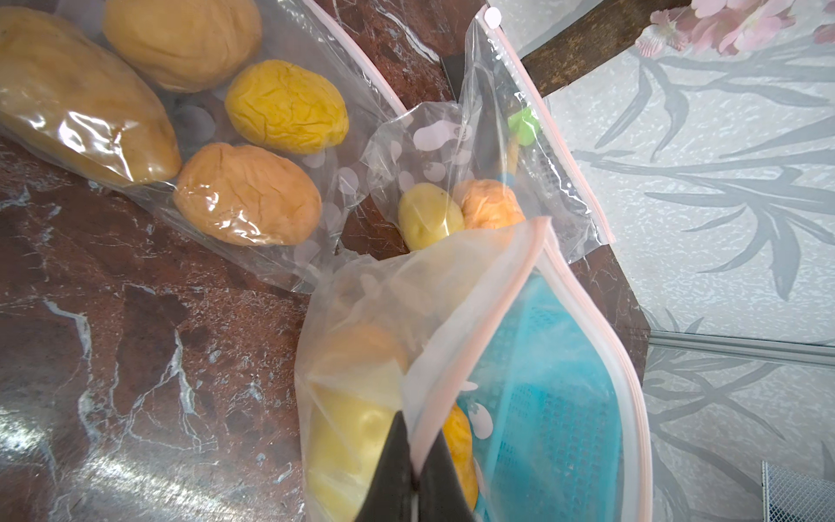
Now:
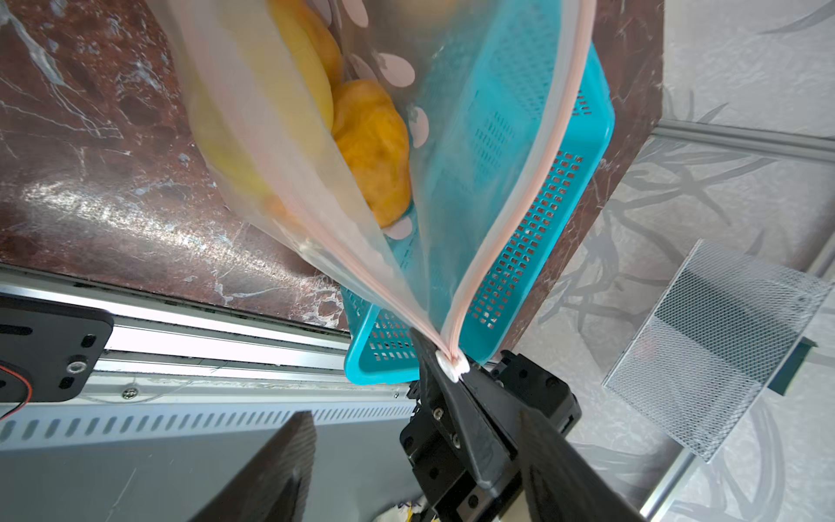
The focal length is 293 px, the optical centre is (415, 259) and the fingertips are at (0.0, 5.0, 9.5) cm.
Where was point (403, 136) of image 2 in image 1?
[468, 432]
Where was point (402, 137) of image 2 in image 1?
[467, 434]
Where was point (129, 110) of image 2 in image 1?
[232, 422]
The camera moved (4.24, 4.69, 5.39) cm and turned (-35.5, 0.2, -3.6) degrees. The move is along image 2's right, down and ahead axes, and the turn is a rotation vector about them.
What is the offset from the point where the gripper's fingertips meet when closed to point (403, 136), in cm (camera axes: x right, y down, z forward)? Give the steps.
Same point in image 1: (468, 432)
Lens distortion: small, but non-square pixels can throw off triangulation
Depth by eye ≈ 19.2 cm
Right of the camera ≈ -0.8 cm
Down from the camera ≈ -7.5 cm
From the fingertips = (right, down, depth) - fingertips = (-0.8, -7.5, 19.2) - (0.0, 5.0, 9.5) = (-0.8, -12.5, 9.7) cm
Is that point where the fingertips would close? no
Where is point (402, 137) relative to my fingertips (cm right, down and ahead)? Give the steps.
Same point in image 1: (467, 434)
Lens distortion: small, but non-square pixels can throw off triangulation
Depth by eye ≈ 19.1 cm
Right of the camera ≈ -0.9 cm
Down from the camera ≈ -7.4 cm
From the fingertips = (right, down, depth) - fingertips = (-0.9, -7.4, 19.1) - (0.0, 5.0, 9.5) = (-0.9, -12.4, 9.6) cm
Is that point where the fingertips would close? no
